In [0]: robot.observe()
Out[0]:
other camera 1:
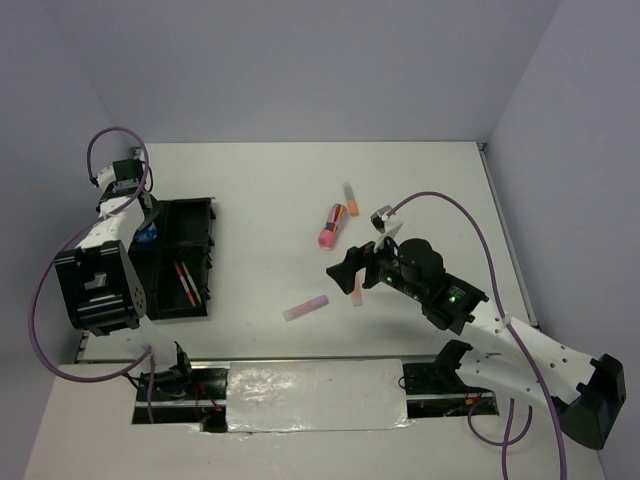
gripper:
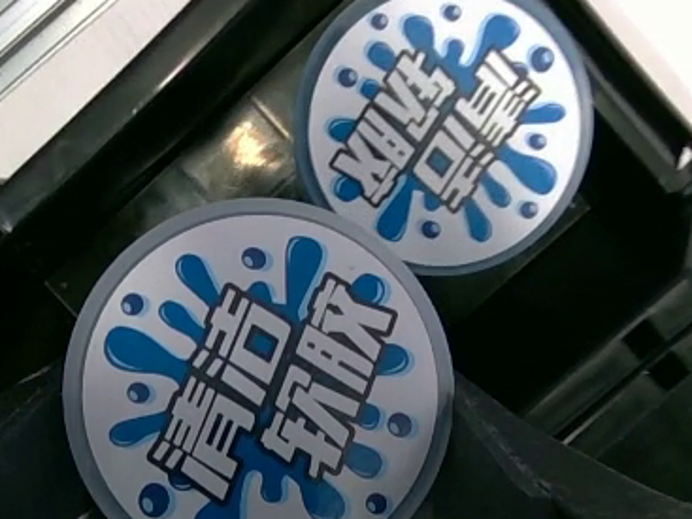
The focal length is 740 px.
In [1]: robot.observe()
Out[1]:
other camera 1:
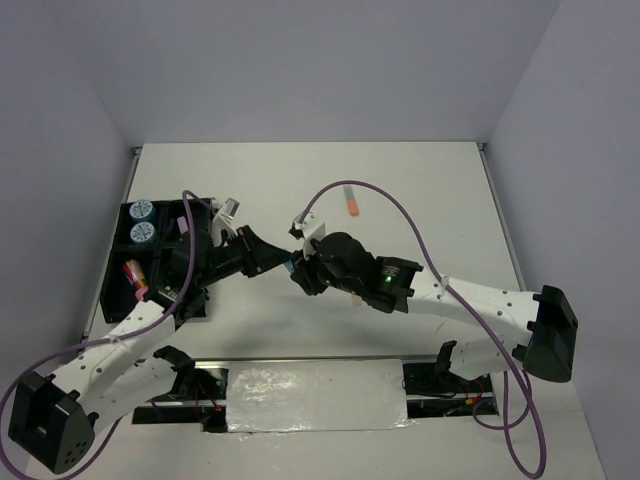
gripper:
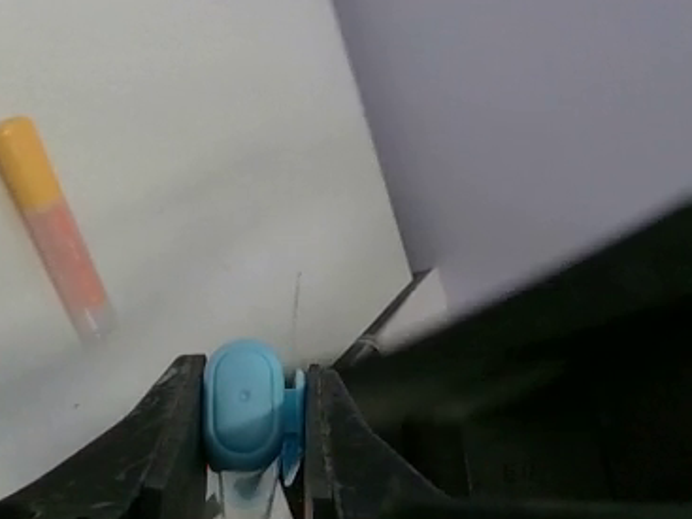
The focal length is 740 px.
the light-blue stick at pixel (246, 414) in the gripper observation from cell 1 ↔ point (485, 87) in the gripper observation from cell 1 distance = 26.3 inches
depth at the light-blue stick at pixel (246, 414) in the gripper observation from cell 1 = 4.9 inches
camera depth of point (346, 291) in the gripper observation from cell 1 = 25.7 inches
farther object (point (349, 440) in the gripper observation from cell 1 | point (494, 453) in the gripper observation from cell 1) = point (494, 453) in the gripper observation from cell 1
